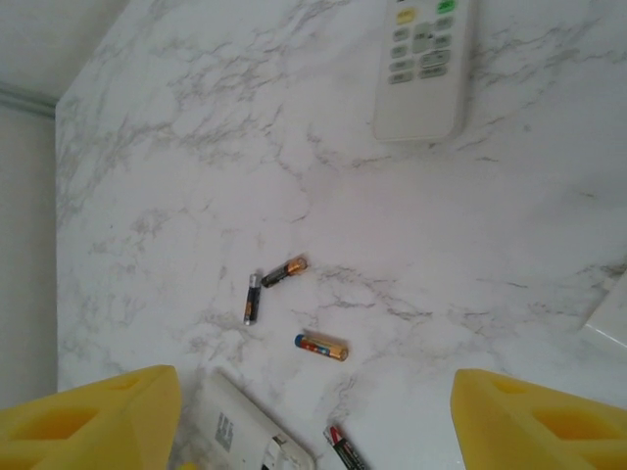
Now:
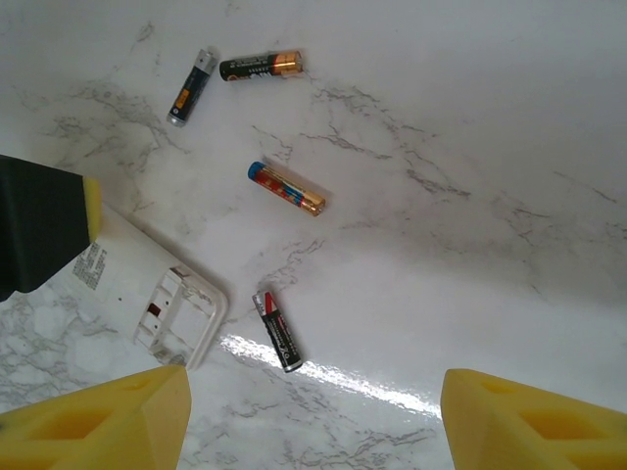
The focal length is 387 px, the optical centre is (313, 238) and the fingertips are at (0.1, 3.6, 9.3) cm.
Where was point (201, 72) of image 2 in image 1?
[253, 289]
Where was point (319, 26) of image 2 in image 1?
[308, 236]
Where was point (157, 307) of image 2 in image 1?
[267, 467]
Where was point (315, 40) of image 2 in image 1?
[310, 245]
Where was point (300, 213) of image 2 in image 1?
[333, 361]
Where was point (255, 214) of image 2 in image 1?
[310, 370]
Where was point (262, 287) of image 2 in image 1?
[329, 423]
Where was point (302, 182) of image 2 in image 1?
[329, 339]
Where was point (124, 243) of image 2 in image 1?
[239, 416]
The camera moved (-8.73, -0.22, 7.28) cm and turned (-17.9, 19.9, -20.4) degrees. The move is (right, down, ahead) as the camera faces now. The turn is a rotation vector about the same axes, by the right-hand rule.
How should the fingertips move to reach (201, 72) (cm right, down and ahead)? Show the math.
Match in image 1: (253, 289)
Lens distortion: small
Corrected for the turn = (253, 289) rotated by (17.9, -19.9, 20.4) degrees = (107, 112)
Disparity in x = 107 - 201 = -94 px
Pixels from centre = 107 - 313 = -206 px
Depth = (focal length * move right - pixels from centre * move ahead) / disparity = (387 * (-8.73) - (-206) * 7.28) / (-94) = (-3378.51 - (-1499.68)) / (-94) = -1878.83 / (-94) = 20.0 cm
Right of the camera = (x - centre x) * depth / focal length = (201 - 313) * 20.0 / 387 = -5.8 cm
Down from the camera = (y - centre y) * depth / focal length = (72 - 238) * 20.0 / 387 = -8.6 cm
From the fingertips = (right, down, depth) - fingertips = (-5.8, -8.6, 20.0) - (0.1, 3.6, 9.3) = (-5.9, -12.2, 10.7) cm
Is that point where the fingertips would close? no
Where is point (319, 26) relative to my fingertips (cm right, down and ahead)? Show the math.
Match in image 1: (308, 236)
Lens distortion: small
Corrected for the turn = (308, 236) rotated by (17.9, -19.9, 20.4) degrees = (190, 80)
Disparity in x = 190 - 319 = -129 px
Pixels from centre = 190 - 313 = -123 px
Depth = (focal length * move right - pixels from centre * move ahead) / disparity = (387 * (-8.73) - (-123) * 7.28) / (-129) = (-3378.51 - (-895.44)) / (-129) = -2483.07 / (-129) = 19.2 cm
Right of the camera = (x - centre x) * depth / focal length = (319 - 313) * 19.2 / 387 = 0.3 cm
Down from the camera = (y - centre y) * depth / focal length = (26 - 238) * 19.2 / 387 = -10.5 cm
From the fingertips = (right, down, depth) - fingertips = (0.3, -10.5, 19.2) - (0.1, 3.6, 9.3) = (0.2, -14.1, 9.9) cm
Is that point where the fingertips would close? no
